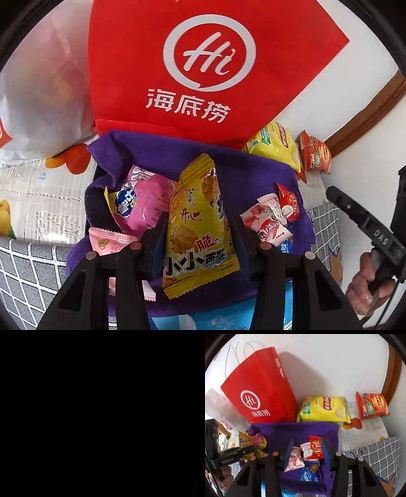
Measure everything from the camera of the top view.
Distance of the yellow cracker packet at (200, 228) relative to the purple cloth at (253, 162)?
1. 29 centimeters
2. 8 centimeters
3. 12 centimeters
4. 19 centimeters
4
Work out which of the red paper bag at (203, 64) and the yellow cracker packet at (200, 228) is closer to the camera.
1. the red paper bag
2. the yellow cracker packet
2
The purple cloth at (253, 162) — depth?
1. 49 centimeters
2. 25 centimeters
2
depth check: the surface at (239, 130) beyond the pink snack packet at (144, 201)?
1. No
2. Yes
2
